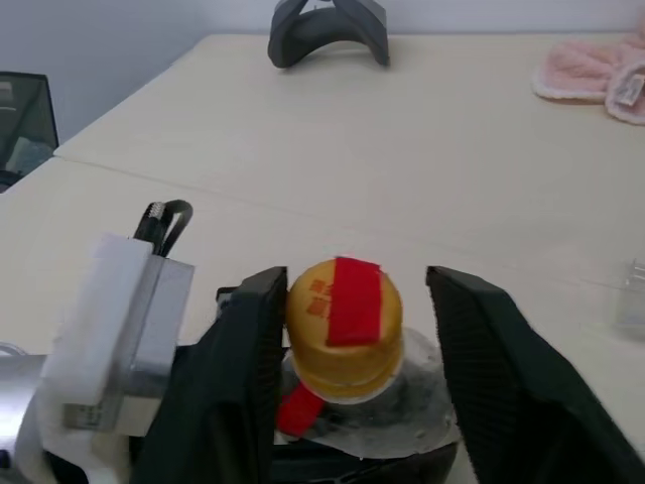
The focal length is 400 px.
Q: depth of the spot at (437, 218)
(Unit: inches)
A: 13.0 in.
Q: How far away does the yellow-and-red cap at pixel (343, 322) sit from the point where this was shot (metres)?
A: 0.089 m.
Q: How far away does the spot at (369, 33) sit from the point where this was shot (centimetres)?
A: 48.9 cm.
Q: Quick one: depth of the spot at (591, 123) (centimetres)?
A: 37.7 cm.
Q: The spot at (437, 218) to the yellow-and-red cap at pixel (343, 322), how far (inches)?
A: 10.3 in.
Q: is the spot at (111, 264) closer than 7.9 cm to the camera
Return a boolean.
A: False
